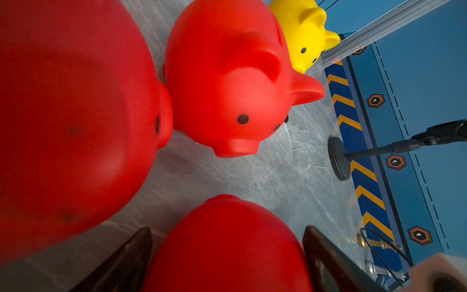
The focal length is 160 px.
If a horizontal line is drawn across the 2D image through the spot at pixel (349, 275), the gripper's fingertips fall above it.
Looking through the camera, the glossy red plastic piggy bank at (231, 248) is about 0.073m away.
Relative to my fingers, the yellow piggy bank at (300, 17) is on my right.
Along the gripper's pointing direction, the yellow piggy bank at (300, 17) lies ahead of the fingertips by 0.212m.
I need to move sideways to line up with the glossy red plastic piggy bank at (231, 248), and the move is 0.001m to the right.
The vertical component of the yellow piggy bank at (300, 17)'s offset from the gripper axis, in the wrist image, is 0.131m up.
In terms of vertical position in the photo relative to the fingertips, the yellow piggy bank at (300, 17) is further up.
